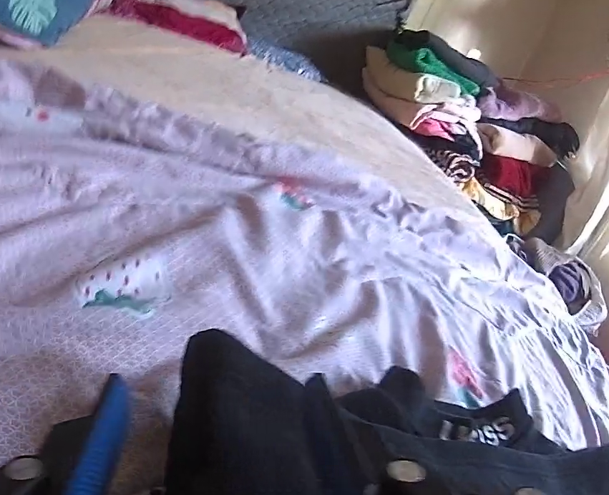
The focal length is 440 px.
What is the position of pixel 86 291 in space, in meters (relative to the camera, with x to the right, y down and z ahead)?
(-0.116, 0.023, 0.214)

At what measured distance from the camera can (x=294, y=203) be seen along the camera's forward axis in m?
0.45

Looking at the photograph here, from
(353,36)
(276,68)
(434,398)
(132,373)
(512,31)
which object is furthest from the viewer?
(512,31)

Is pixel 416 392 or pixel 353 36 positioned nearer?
pixel 416 392

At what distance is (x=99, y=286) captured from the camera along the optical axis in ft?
0.73

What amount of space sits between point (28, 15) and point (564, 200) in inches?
79.84

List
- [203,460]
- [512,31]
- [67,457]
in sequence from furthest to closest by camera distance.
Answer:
[512,31] → [203,460] → [67,457]

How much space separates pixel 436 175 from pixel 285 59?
2.732 ft

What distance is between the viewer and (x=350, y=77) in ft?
6.16

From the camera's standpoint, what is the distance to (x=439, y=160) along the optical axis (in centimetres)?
157.2

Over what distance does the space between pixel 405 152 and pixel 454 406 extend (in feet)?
3.25

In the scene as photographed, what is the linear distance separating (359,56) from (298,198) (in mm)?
1623

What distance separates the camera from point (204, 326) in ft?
0.80

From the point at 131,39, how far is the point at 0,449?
3.396ft

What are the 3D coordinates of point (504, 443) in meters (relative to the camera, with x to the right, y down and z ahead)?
(0.159, 0.142, 0.288)

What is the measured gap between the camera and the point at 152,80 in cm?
69.2

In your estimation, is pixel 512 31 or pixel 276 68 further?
pixel 512 31

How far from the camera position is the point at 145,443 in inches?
6.57

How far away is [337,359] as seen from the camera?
28.3 centimetres

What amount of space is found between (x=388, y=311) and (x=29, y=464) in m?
0.34

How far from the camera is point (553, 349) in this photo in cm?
52.7

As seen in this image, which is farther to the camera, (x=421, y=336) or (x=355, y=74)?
(x=355, y=74)

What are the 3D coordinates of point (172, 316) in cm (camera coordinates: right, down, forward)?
(-7.3, 3.8, 23.5)
